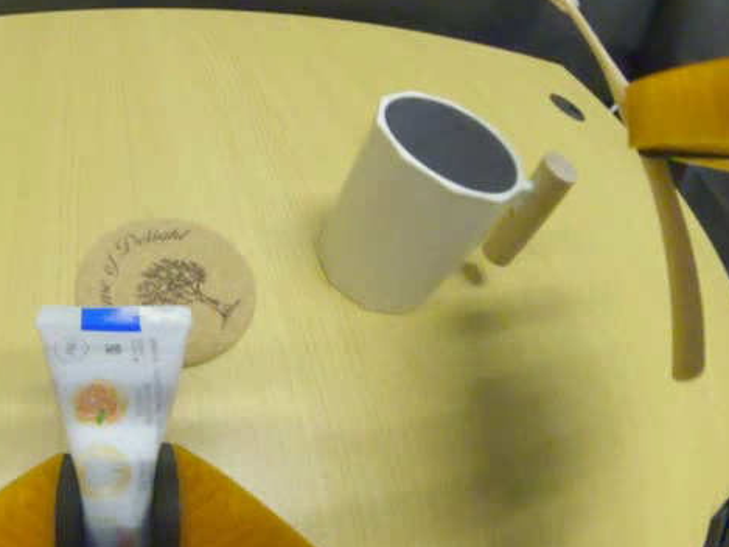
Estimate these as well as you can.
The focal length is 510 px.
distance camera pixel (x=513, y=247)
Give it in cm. 31.7
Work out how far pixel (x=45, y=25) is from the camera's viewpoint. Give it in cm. 37.1
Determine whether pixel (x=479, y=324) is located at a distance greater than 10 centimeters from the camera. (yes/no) yes
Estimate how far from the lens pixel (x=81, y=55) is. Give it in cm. 35.1
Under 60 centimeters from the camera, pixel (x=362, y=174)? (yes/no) yes
